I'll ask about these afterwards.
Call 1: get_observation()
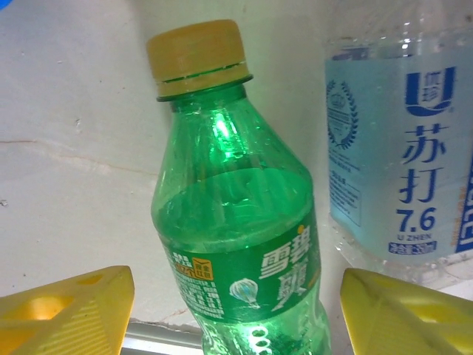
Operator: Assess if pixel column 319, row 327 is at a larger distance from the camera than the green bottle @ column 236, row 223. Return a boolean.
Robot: true
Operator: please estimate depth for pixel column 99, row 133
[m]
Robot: 0.122
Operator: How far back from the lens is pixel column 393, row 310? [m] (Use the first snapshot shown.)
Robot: 0.065
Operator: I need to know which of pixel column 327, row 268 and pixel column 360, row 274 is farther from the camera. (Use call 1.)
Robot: pixel column 327, row 268
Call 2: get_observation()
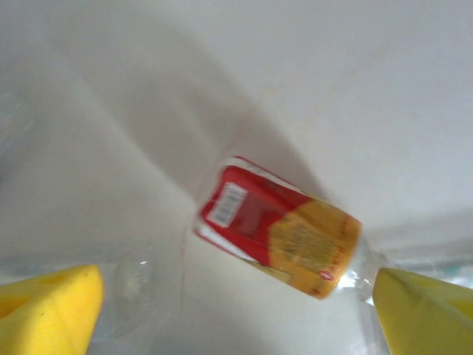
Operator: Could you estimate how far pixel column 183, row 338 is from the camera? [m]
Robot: 0.220
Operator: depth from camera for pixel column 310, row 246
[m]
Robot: 0.164
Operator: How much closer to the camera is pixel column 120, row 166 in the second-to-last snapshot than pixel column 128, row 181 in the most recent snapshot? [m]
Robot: 0.114
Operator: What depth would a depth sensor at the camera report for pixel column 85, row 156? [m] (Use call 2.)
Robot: 0.251
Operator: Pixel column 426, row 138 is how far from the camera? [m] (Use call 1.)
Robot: 0.091
